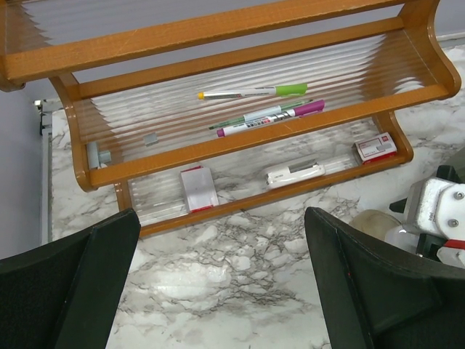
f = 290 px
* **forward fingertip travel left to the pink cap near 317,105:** 22 cm
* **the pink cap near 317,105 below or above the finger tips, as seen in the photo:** above
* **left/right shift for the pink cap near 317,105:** right 11 cm
